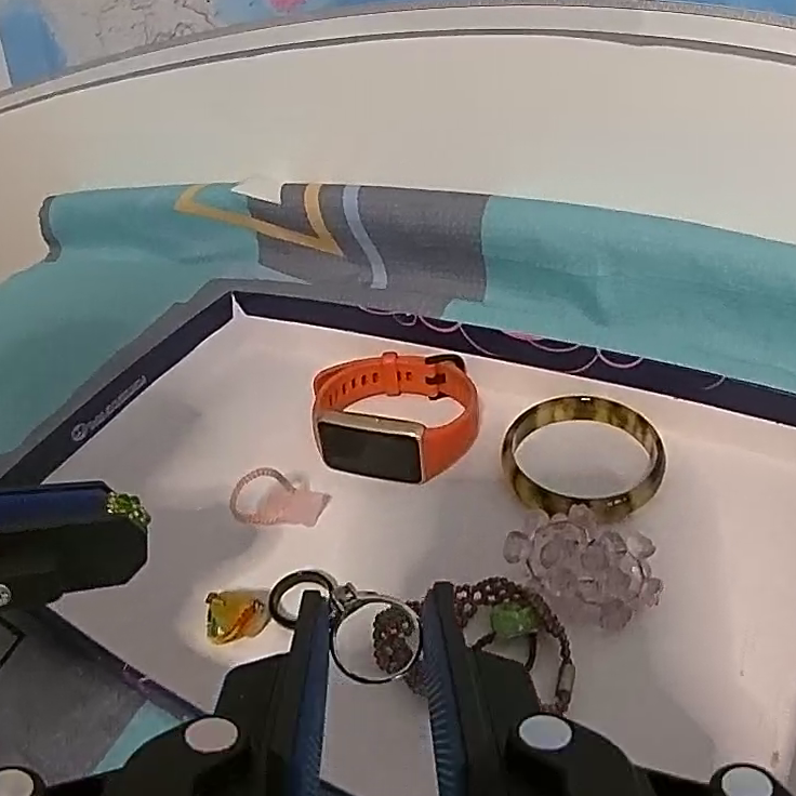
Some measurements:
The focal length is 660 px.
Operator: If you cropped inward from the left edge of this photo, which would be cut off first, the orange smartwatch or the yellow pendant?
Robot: the yellow pendant
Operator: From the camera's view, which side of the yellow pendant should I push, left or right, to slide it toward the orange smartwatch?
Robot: left
